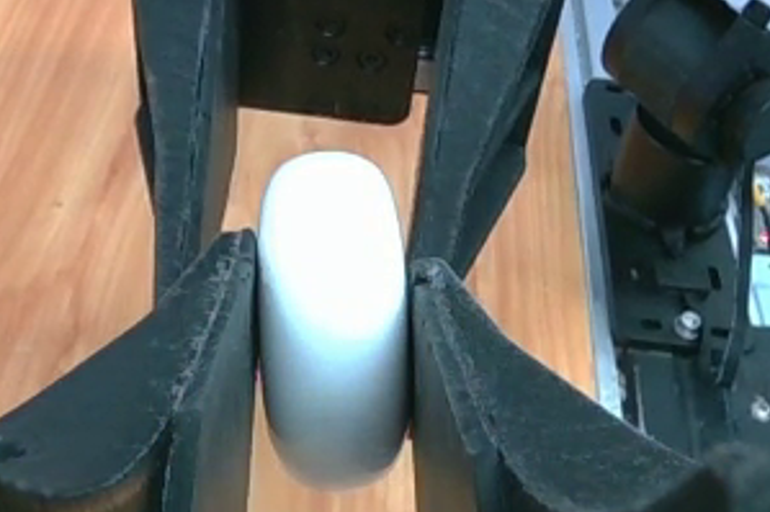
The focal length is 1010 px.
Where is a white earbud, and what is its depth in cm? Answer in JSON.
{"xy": [330, 235], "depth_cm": 13.2}
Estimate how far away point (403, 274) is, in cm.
13.4
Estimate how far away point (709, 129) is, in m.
0.463
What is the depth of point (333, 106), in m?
0.225
